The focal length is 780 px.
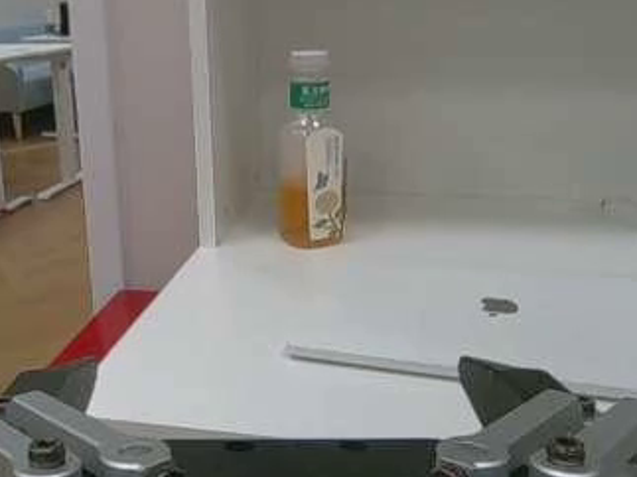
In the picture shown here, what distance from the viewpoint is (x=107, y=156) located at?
0.987 metres

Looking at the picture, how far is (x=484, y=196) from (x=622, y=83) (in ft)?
0.633

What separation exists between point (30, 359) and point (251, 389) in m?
1.656

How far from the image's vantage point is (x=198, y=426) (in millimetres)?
463

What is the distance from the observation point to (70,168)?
12.206ft

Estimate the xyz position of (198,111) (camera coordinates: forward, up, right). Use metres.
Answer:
(0.723, 0.121, -0.114)

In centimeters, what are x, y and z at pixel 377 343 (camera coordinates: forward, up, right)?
(54.8, -7.2, 4.0)

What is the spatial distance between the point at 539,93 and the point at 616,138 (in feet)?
0.325

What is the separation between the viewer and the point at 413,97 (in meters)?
0.918

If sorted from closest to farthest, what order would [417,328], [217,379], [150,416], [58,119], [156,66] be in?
[150,416], [217,379], [417,328], [156,66], [58,119]

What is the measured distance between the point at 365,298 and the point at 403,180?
347mm

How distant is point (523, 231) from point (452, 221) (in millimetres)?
73

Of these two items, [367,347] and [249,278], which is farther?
[249,278]

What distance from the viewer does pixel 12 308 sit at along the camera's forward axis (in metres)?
2.302

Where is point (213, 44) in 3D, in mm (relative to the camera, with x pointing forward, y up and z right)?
(725, 185, -100)

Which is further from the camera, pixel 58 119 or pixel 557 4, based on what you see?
pixel 58 119

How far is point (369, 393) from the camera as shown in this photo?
0.506m

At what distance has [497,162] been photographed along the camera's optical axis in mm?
926

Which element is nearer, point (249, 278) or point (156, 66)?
point (249, 278)

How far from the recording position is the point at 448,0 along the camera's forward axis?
2.875 ft

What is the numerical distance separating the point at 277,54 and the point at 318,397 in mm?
534

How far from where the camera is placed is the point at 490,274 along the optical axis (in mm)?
672

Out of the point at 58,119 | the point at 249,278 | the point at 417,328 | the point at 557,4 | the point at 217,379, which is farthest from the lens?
the point at 58,119
